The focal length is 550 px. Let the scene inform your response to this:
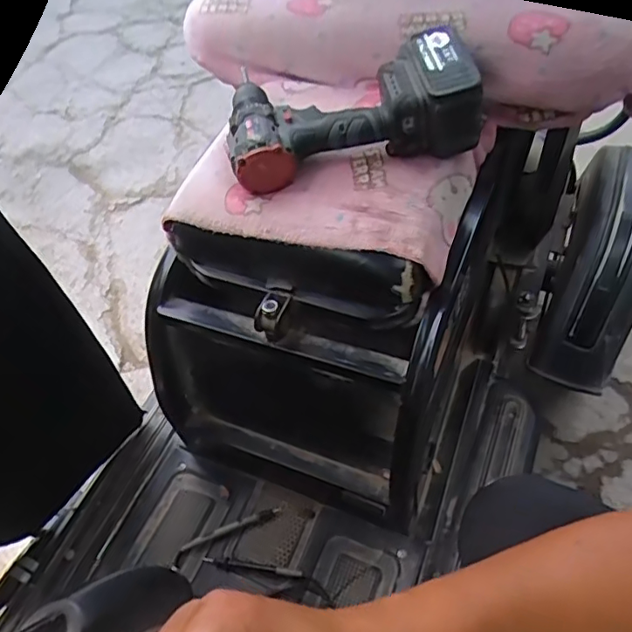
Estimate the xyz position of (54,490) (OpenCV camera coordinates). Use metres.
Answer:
(-0.343, 0.228, 0.725)

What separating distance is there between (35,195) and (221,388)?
1197 millimetres

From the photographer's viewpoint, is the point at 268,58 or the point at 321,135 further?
the point at 268,58

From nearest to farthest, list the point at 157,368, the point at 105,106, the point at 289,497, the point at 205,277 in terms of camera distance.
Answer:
the point at 205,277 → the point at 157,368 → the point at 289,497 → the point at 105,106

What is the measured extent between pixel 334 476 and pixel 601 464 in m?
0.521

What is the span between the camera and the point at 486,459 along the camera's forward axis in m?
0.724

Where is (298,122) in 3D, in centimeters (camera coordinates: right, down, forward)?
(-1.7, -19.3, 55.2)

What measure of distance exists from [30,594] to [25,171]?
1.325 metres

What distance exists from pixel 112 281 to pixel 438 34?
3.271 feet

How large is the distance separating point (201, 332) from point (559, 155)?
0.506 m

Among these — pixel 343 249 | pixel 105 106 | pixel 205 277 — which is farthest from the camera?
pixel 105 106

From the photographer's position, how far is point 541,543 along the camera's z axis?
0.972 feet

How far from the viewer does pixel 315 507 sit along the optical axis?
0.710 m

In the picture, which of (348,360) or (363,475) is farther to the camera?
(363,475)

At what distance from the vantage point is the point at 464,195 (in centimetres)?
57.4

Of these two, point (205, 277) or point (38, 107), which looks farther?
point (38, 107)

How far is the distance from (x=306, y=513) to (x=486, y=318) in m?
0.365

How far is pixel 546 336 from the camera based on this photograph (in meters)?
0.775

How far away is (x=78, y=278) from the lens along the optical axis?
53.41 inches

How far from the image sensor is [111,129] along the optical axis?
1.676 m

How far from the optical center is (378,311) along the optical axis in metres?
0.524

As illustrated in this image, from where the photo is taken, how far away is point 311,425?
63.0 cm

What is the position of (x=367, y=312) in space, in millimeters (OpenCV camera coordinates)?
(49, -4, 525)
